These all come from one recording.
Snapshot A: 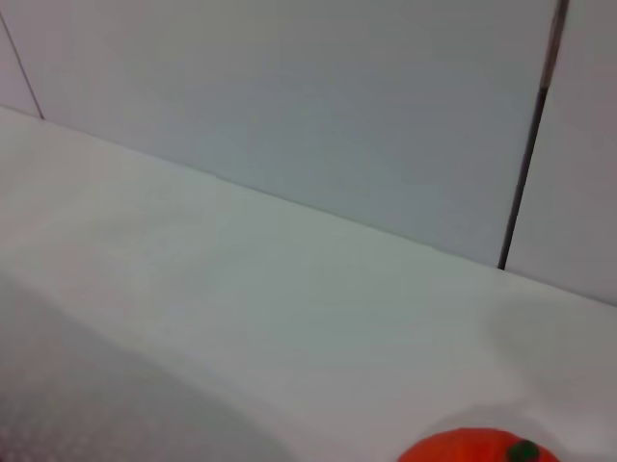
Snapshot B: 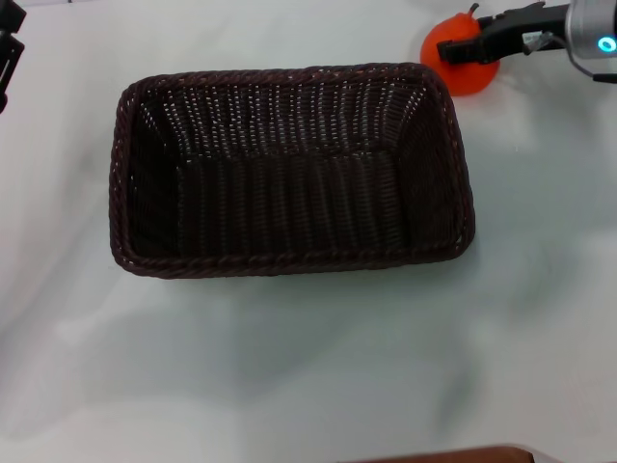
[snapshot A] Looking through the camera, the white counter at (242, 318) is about four hundred fifty-six millimetres away.
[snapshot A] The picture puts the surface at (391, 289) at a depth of four hundred sixty-six millimetres.
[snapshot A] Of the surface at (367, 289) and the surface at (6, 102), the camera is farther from the surface at (6, 102).
